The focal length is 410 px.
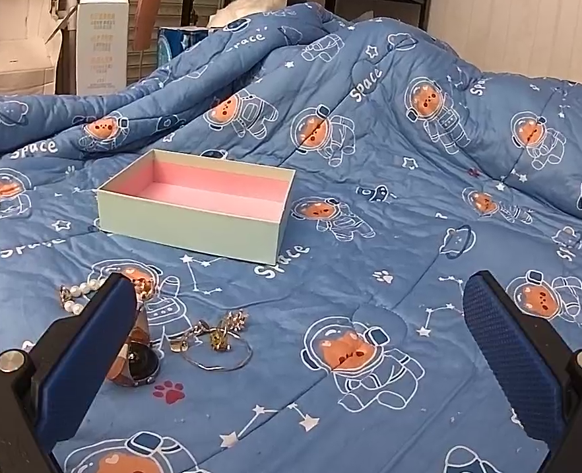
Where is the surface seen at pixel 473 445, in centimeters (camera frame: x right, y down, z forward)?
(12.0, 14.8, 23.0)

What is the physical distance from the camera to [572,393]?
2.52 inches

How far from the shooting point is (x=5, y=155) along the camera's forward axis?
46.4cm

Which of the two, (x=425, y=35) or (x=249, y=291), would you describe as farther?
(x=425, y=35)

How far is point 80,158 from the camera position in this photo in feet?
1.766

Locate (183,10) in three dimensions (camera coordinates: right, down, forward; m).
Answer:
(-0.352, -0.704, 1.110)

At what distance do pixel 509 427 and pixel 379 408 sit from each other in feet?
0.321

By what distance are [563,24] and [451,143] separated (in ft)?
3.217

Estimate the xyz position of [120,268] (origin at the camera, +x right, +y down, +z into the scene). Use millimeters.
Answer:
(-159, 35, 358)

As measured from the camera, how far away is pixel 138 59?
1.054 metres

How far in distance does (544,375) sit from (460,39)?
1.587m

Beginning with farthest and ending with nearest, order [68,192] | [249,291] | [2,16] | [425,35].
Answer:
[2,16] → [425,35] → [68,192] → [249,291]

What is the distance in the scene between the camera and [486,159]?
1.960 ft

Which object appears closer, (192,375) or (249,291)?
(192,375)

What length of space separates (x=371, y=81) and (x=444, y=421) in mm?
528

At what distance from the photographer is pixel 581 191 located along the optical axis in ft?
1.672

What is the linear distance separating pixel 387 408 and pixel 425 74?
1.767 ft

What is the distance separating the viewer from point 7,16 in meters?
1.086

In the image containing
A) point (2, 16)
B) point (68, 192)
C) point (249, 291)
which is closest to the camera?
point (249, 291)

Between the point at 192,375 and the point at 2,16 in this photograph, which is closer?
the point at 192,375

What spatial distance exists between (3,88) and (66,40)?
328 mm

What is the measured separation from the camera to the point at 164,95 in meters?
0.594

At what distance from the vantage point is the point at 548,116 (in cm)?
56.3
